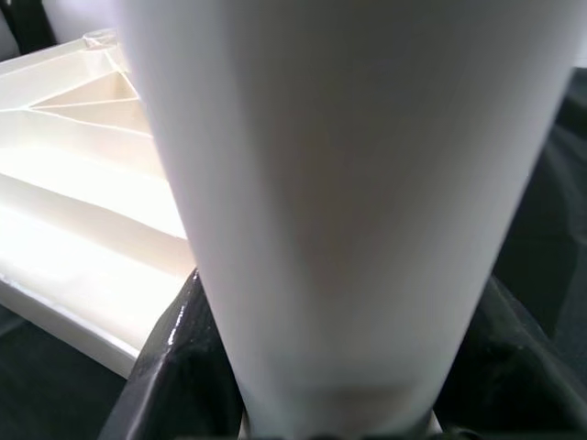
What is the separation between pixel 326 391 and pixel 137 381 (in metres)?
0.028

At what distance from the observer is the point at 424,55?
4.1cm

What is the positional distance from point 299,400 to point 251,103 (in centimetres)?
4.4

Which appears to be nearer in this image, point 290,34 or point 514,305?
point 290,34

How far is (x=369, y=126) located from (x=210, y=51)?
0.021 meters

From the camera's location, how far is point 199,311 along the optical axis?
0.062m

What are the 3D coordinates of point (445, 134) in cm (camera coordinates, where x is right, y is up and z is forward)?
(1.9, 1.0, 4.6)

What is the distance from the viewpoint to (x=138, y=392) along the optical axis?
0.054 m

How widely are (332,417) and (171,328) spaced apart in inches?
1.14

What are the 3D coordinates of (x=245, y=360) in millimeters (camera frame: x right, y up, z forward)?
(-8, -23, 58)

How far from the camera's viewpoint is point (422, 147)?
47 millimetres

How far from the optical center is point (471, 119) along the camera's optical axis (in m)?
0.046

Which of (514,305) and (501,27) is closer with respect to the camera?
(501,27)

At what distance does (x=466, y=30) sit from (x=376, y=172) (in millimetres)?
18

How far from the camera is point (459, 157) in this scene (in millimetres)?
48

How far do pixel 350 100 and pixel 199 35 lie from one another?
1.9 cm

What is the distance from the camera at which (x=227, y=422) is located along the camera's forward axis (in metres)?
0.061

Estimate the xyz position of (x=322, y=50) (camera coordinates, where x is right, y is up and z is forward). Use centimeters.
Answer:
(0.3, 1.8, 4.1)

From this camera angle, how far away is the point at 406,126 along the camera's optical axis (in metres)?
0.045

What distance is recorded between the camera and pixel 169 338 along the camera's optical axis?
58 millimetres
